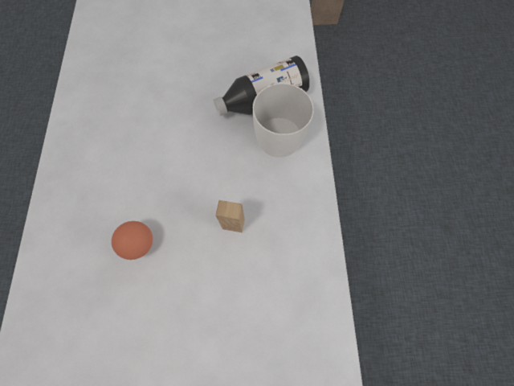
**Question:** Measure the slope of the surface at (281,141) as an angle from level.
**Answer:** 88 degrees

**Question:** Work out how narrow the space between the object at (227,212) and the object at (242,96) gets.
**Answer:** 0.171m

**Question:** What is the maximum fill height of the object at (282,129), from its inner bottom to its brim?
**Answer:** 0.082m

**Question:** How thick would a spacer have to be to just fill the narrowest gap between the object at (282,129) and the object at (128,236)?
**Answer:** 0.219m

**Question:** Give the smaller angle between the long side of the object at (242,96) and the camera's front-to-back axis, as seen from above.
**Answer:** 65 degrees

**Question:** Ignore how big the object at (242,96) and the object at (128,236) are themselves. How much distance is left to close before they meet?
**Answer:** 0.217m

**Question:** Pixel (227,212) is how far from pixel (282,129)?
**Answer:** 0.212m

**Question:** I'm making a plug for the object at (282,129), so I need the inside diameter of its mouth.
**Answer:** 0.088m

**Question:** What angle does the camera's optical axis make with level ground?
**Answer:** 70 degrees

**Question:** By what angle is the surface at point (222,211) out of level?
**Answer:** 1 degree

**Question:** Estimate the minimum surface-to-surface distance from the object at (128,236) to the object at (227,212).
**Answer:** 0.102m

